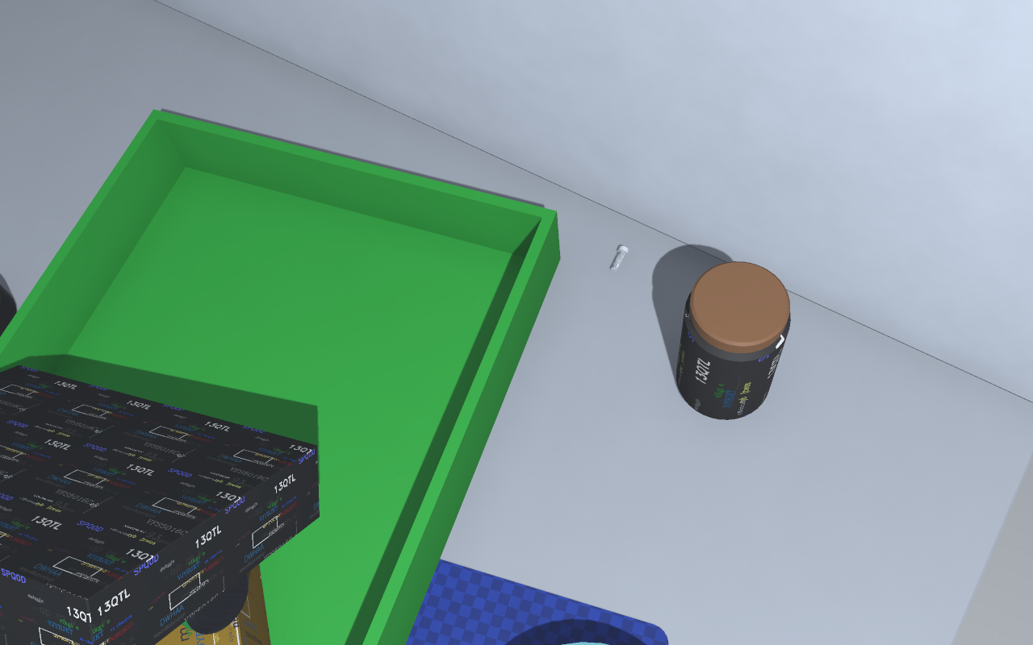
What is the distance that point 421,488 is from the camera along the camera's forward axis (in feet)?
2.670

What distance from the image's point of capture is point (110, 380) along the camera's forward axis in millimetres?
885

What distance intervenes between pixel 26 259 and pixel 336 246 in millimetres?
304

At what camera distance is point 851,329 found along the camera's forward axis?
857mm

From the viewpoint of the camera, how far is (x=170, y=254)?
3.107 feet

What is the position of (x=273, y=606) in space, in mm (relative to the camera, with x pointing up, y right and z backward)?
(-220, -188, -777)

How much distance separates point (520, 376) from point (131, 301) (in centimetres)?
36.9

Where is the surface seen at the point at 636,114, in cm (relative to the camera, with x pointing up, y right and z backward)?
(16.7, 9.6, -80.5)

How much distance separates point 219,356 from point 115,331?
0.345 ft

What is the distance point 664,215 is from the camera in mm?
898

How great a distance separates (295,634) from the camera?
30.11 inches

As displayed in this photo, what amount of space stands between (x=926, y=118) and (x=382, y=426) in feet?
1.568

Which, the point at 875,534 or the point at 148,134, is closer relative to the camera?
the point at 875,534

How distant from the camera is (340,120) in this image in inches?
39.99

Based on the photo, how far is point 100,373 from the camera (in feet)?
2.920

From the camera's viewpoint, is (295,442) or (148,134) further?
(148,134)

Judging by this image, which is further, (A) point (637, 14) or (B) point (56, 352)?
(B) point (56, 352)
